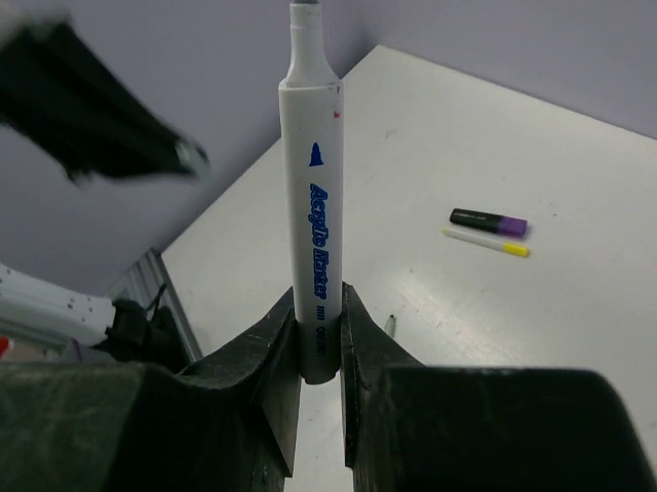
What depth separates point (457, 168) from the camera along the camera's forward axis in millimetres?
645

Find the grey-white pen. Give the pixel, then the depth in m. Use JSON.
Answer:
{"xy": [313, 205], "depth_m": 0.091}

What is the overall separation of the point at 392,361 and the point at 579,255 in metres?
0.504

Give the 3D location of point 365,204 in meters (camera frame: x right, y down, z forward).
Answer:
(0.052, -0.069, 0.699)

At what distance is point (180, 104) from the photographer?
81.3 centimetres

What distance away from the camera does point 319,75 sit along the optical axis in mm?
78

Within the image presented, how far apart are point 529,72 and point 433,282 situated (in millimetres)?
360

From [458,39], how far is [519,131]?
0.206 m

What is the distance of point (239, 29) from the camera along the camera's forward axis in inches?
31.46

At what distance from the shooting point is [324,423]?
0.543m

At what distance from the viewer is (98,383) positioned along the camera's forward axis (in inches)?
1.33

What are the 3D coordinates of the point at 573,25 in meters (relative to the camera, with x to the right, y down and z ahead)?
(0.297, -0.275, 0.499)

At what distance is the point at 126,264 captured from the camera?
0.939 meters

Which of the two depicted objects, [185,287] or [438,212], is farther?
[185,287]

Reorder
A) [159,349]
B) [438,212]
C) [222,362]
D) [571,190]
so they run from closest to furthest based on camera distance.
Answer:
[222,362]
[571,190]
[438,212]
[159,349]

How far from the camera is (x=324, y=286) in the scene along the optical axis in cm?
10.5

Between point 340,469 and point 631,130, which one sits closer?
point 340,469

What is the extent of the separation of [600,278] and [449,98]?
0.414 metres
